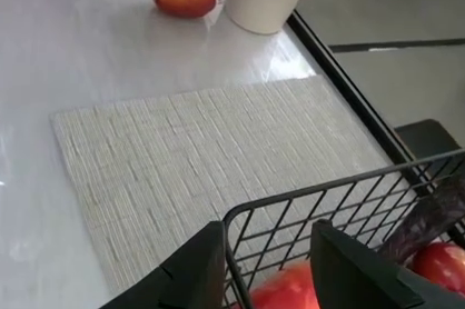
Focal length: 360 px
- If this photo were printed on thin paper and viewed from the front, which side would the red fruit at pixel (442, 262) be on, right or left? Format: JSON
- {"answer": "right"}
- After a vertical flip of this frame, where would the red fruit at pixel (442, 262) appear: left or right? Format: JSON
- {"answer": "right"}
